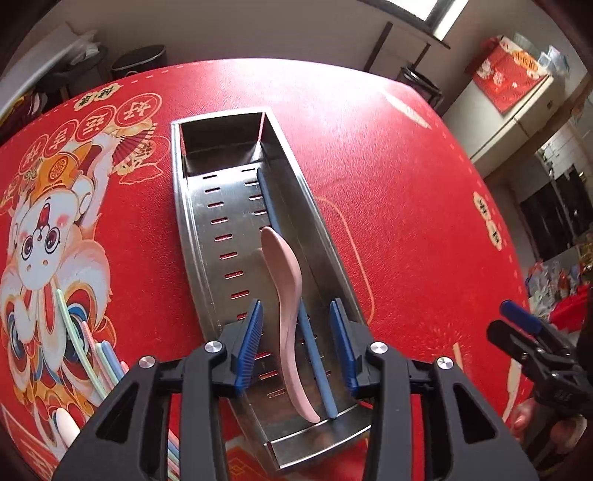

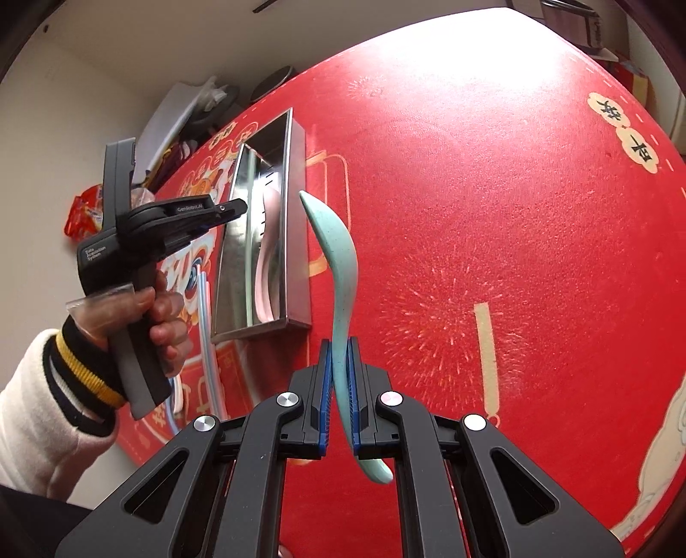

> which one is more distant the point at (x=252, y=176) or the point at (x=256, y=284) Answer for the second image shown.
The point at (x=252, y=176).
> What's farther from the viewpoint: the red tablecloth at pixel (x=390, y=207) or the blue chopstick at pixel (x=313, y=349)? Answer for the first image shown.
The red tablecloth.
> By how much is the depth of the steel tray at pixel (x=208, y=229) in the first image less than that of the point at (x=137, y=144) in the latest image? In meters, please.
0.631 meters.
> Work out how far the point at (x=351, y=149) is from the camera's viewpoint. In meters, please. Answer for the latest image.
Around 0.258 meters.
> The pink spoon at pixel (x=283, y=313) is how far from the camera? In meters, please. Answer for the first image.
Around 0.149 meters.
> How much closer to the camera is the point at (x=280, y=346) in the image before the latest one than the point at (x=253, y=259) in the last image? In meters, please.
0.141 meters.
